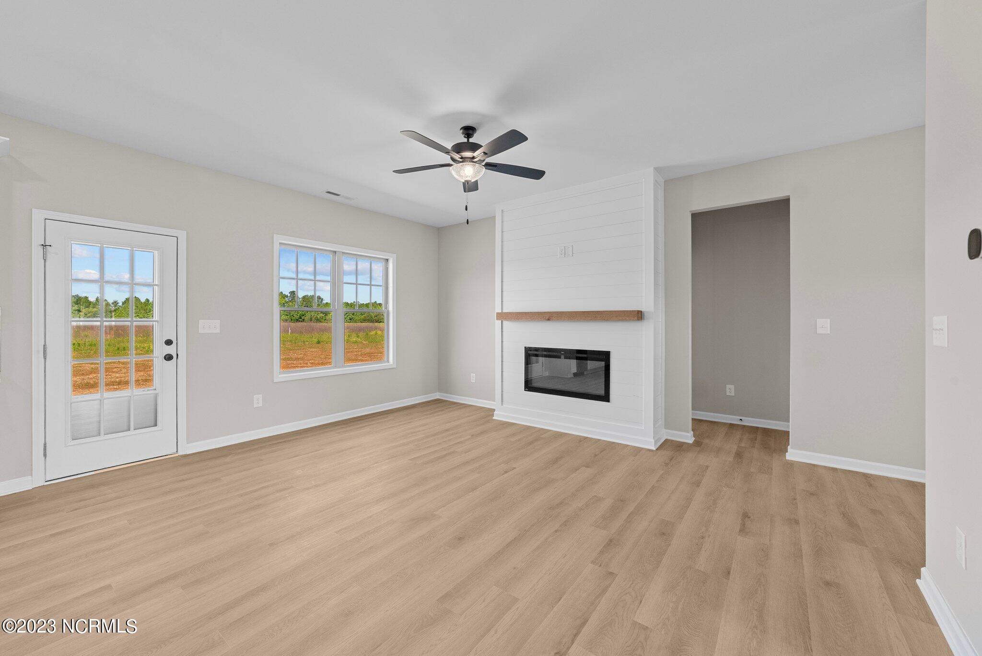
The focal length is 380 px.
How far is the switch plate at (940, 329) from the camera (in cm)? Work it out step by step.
Endpoints: (939, 315), (939, 346)
True size ~ 13.2 cm
Size in the image = 346 - 315 = 31 px
Depth = focal length * true size / size in the image = 380 * 13.2 / 31 = 161.8 cm
